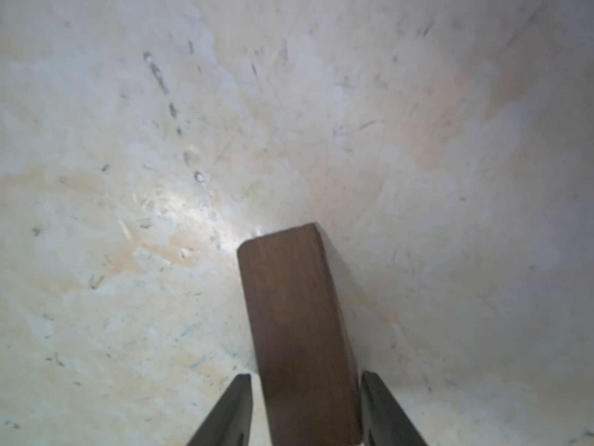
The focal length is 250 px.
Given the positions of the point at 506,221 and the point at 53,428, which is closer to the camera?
the point at 506,221

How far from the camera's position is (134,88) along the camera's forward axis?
0.082 meters

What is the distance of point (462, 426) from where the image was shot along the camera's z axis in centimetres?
9.2

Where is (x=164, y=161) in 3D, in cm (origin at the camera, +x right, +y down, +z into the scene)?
(-4.4, -1.9, 8.6)

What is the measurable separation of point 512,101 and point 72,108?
13.2cm

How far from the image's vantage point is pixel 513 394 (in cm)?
8.5

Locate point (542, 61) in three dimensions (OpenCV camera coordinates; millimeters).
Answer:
(62, -38, 62)

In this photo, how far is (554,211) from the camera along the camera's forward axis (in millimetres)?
70

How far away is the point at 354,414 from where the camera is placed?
7.2 centimetres

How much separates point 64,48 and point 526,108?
0.135 metres

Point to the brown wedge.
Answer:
[291, 301]

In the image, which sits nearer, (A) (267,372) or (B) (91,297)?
(A) (267,372)

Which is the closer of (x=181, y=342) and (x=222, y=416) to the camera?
(x=222, y=416)

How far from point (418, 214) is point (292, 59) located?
56 mm

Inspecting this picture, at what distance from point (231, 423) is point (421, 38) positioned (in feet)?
0.359

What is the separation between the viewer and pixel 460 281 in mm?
79

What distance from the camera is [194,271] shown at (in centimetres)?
9.5

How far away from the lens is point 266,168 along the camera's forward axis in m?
0.081
